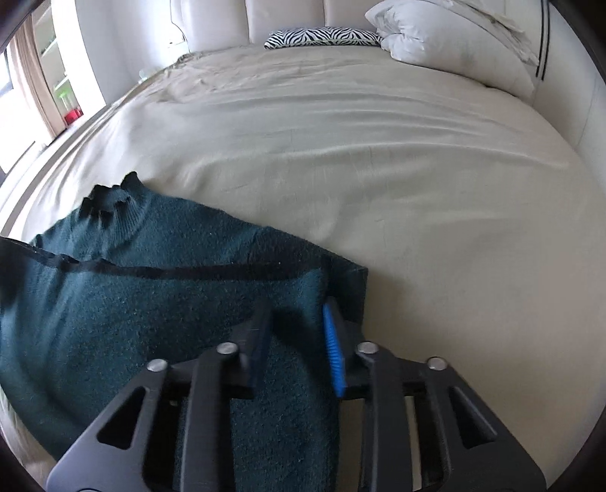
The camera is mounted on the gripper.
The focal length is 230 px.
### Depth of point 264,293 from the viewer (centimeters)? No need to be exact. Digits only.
14

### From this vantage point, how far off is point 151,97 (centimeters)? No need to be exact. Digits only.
53

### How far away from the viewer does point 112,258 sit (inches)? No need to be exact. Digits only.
7

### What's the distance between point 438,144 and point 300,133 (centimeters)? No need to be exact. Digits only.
16

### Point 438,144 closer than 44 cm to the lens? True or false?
True

